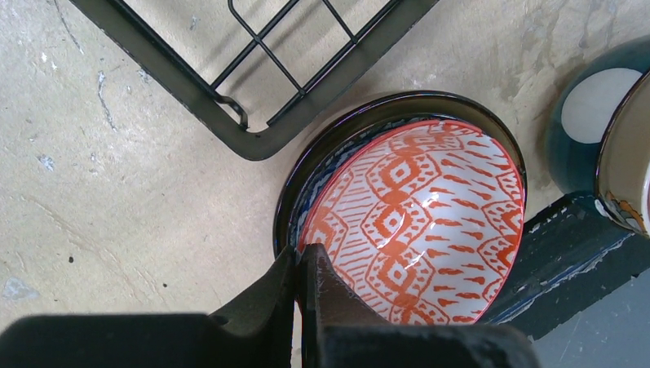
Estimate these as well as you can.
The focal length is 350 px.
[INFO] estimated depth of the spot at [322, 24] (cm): 19
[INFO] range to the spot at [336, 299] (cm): 9
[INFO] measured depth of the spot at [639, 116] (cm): 16
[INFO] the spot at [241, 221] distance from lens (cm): 22
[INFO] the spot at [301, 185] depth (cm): 15
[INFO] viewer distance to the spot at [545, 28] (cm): 22
